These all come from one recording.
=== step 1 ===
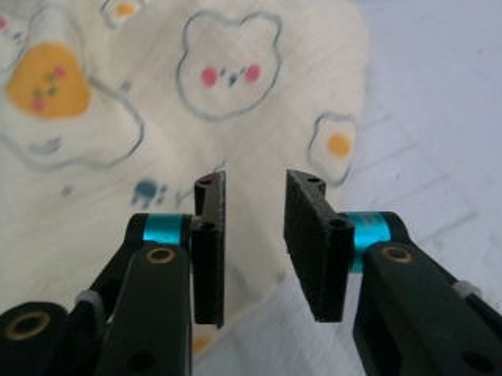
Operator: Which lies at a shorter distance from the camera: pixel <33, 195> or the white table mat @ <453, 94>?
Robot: The closer one is pixel <33, 195>.
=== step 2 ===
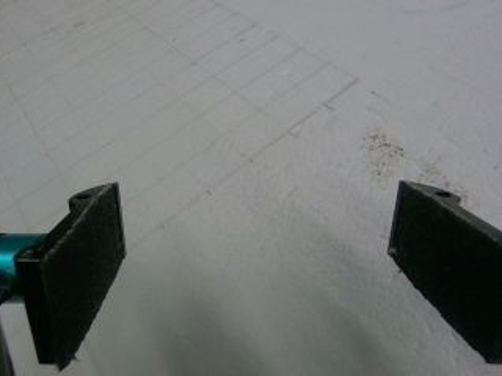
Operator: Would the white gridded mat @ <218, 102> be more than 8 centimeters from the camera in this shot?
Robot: Yes.
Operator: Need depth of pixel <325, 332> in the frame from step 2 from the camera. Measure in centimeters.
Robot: Roughly 11.2 centimeters from the viewpoint.
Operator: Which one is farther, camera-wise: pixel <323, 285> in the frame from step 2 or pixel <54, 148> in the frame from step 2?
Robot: That would be pixel <54, 148> in the frame from step 2.
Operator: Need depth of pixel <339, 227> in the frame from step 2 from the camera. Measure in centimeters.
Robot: That's 13.2 centimeters.
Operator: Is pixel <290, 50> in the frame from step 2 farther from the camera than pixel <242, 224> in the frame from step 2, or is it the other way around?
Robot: pixel <290, 50> in the frame from step 2
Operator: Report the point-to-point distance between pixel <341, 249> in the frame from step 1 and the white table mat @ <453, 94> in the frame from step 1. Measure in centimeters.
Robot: Straight line: 15.1 centimeters.
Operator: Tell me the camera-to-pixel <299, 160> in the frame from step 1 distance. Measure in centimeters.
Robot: The depth is 15.2 centimeters.
